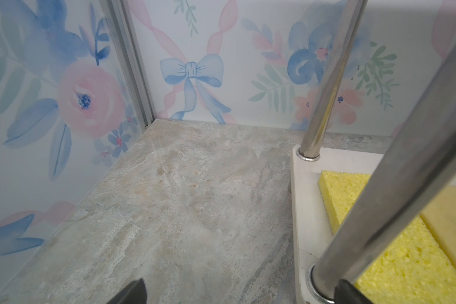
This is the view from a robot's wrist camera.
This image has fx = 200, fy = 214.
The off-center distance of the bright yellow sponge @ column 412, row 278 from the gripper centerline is 12 cm to the right.
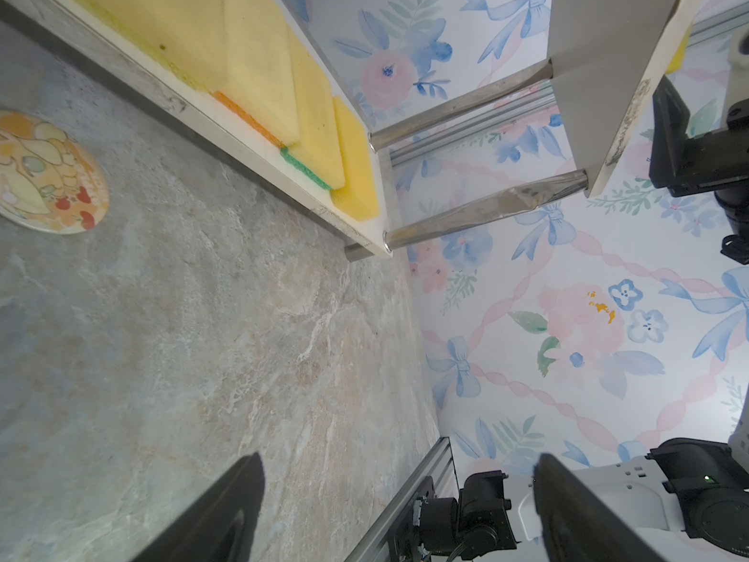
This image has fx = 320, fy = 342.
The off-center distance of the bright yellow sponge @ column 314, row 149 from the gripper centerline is 7 cm to the left.
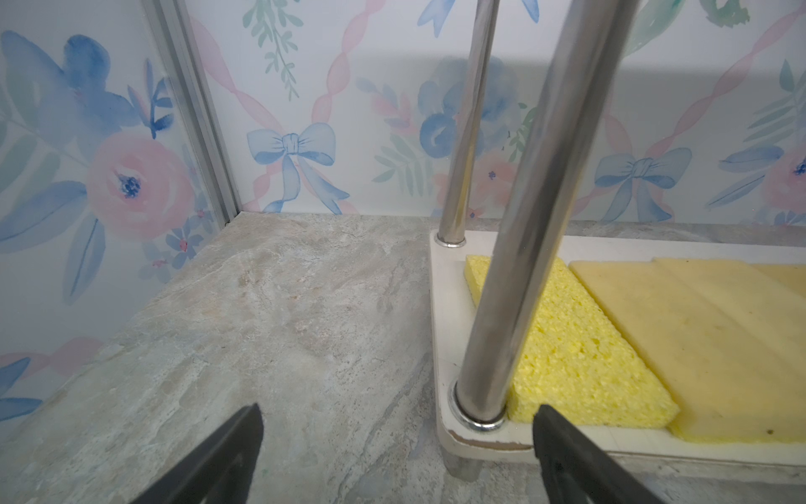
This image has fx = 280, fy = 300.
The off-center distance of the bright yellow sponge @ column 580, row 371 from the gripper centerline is 10 cm to the right.
